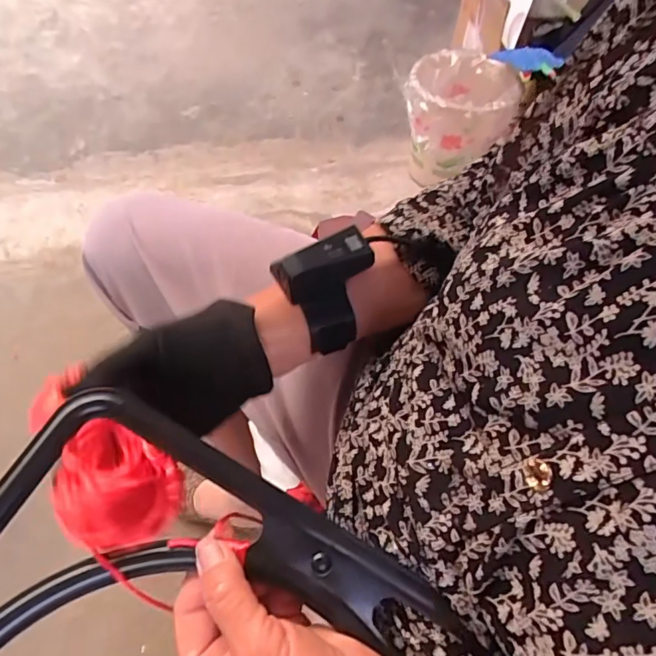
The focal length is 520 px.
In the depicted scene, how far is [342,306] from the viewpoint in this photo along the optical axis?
0.382 meters

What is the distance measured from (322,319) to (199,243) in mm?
186

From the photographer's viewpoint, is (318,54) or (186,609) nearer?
(186,609)

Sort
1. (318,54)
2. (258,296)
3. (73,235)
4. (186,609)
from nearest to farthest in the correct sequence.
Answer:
1. (186,609)
2. (258,296)
3. (73,235)
4. (318,54)

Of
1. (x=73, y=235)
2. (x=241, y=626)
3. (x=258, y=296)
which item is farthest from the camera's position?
(x=73, y=235)

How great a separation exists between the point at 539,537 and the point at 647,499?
0.161 feet

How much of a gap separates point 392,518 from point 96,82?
1372 mm

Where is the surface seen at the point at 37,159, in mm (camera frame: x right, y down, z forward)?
(-667, -386, 1192)

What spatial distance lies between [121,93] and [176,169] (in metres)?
0.288

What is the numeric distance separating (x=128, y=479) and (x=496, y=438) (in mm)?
176

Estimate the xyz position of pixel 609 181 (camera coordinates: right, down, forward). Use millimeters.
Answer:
(114, -59, 210)

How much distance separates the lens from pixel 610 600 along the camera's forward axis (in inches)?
7.12

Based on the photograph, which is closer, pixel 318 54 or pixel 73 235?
pixel 73 235

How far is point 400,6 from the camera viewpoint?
1.339 meters

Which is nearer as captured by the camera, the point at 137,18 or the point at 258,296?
the point at 258,296

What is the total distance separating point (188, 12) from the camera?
1345mm

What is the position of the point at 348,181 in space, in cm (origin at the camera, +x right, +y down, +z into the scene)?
(4.4, -31.8, 112.5)

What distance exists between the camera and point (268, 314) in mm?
370

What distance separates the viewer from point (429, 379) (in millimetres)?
288

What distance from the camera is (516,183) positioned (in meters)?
0.323

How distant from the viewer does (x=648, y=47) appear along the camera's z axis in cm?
22.3

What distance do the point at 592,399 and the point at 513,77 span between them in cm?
97.7

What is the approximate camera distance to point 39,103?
126.5 cm
